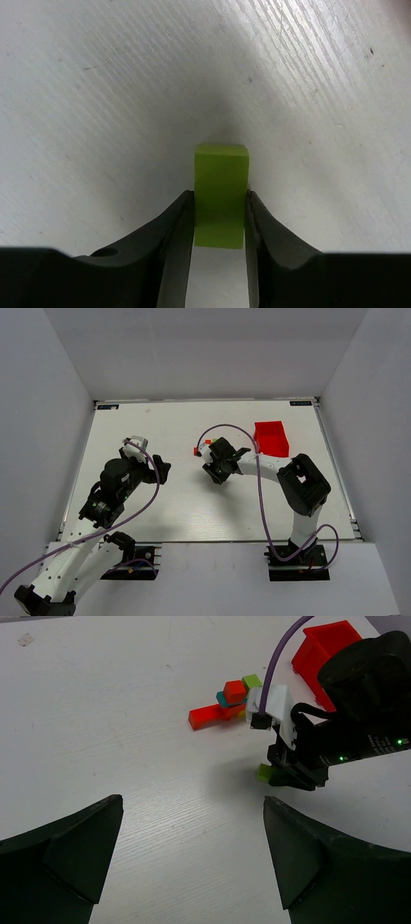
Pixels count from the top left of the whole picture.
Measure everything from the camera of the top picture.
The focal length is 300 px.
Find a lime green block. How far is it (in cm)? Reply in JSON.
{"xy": [220, 191], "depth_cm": 13.8}
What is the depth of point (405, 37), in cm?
12.6
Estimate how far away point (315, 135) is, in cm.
14.2
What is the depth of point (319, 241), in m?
0.164
